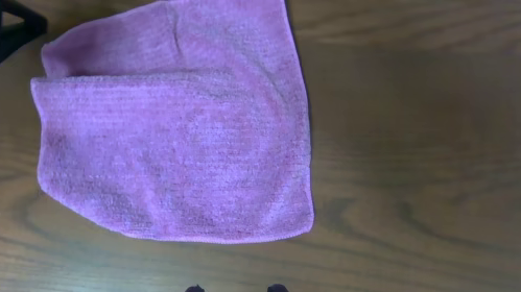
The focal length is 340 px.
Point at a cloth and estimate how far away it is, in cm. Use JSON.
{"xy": [170, 94], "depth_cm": 37.3}
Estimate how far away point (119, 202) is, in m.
0.36
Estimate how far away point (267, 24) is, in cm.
39.2
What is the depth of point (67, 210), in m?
0.36
